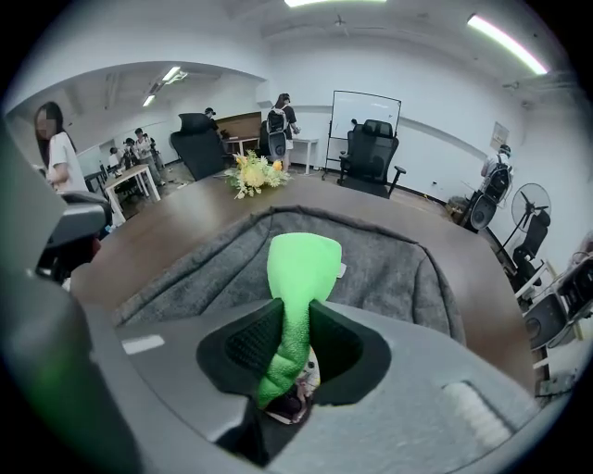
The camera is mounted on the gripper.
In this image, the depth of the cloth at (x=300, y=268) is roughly 113 mm.
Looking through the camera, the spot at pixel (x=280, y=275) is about 113 mm away.
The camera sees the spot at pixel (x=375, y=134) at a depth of 1250 mm.
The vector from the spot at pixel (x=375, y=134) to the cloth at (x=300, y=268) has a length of 1809 mm.
